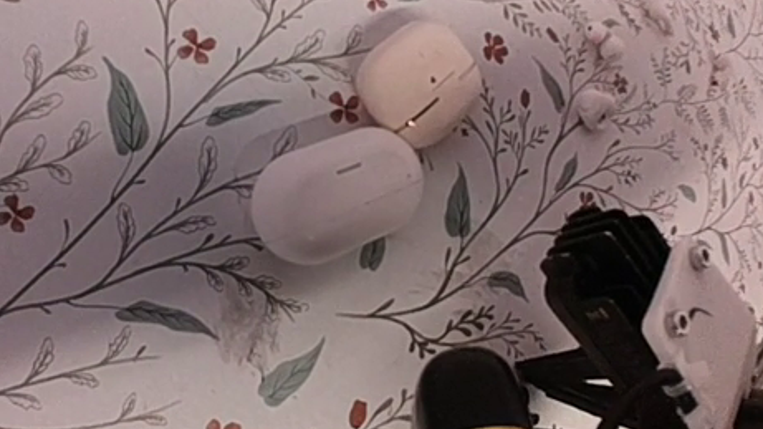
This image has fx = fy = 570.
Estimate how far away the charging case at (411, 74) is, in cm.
22.6
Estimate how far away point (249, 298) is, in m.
0.195
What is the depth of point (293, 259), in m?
0.188
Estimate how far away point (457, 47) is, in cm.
22.2
